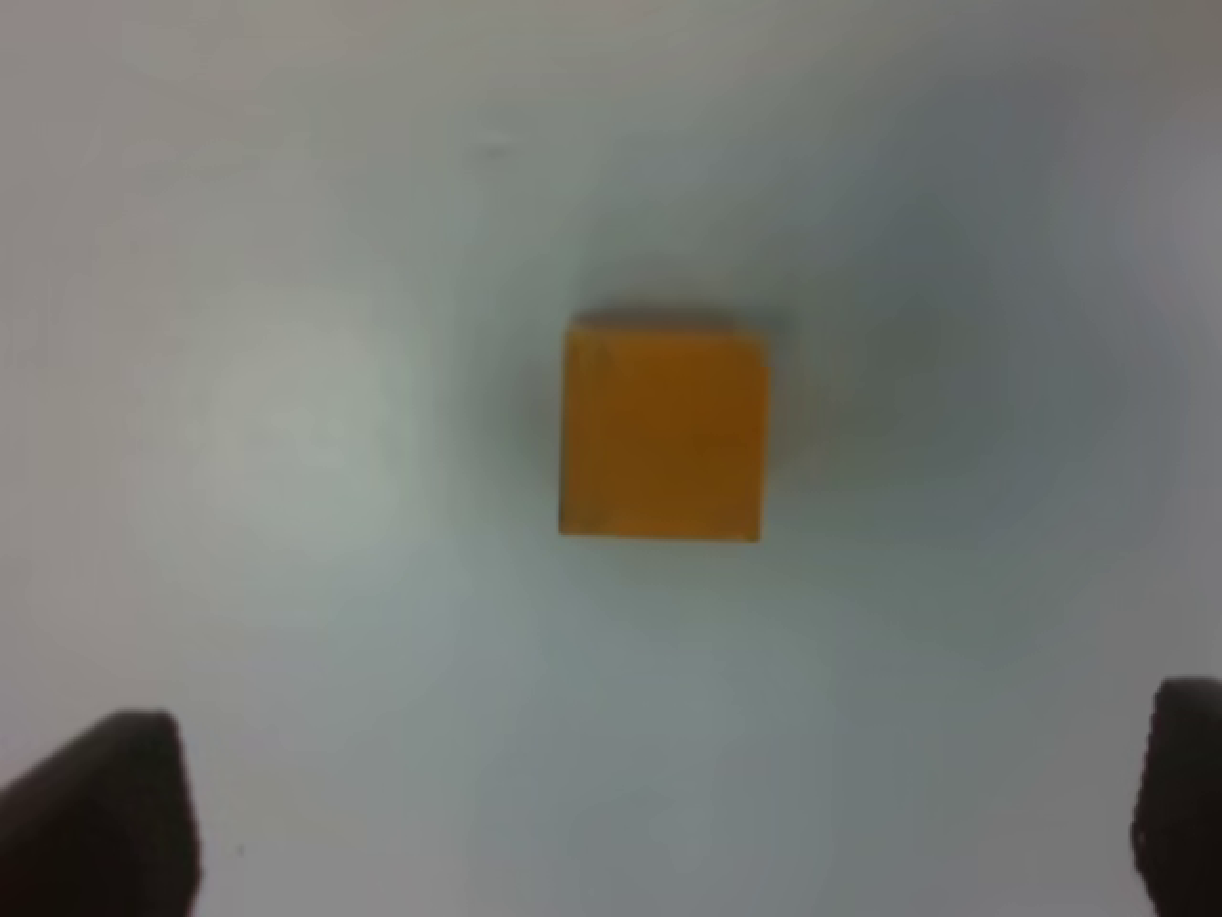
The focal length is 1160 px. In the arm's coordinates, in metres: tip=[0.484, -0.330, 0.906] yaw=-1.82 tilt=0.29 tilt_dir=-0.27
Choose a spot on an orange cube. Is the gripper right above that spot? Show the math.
Orange cube: pixel (665, 432)
Where the gripper would land: (605, 555)
Error right in the image ≈ 0.012 m
Error up in the image ≈ 0.024 m
Image right, in the arm's axes = (cos(yaw), sin(yaw)) = (cos(-1.82), sin(-1.82)) = (-0.247, -0.969)
Image up, in the arm's axes = (-sin(yaw), cos(yaw)) = (0.969, -0.247)
Move = error right × image right + error up × image up = 0.012 × (-0.247, -0.969) + 0.024 × (0.969, -0.247) = (0.020, -0.018) m
Goal = tip + move = (0.484, -0.330) + (0.020, -0.018) = (0.504, -0.348) m
Distance to move = √(0.020² + (-0.018)²) = 0.027 m
Lined up (within 0.02 m)? 0.027 ≥ 0.02, so no
